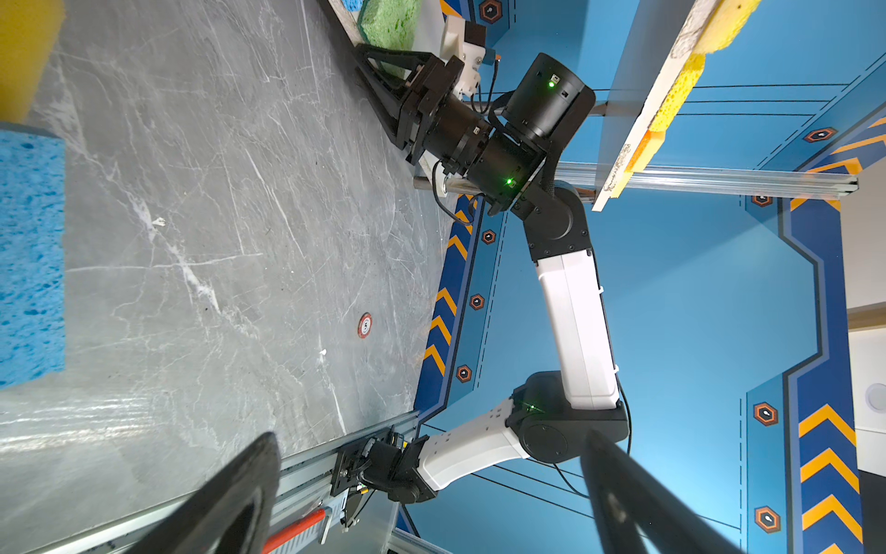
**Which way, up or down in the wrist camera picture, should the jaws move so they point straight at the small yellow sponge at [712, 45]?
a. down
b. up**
b.

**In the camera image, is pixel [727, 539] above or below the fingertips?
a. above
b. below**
b.

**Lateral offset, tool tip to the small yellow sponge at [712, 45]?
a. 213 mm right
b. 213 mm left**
a.

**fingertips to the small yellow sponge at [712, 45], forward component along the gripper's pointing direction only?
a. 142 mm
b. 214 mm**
b.

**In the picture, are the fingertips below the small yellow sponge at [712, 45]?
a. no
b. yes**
b.

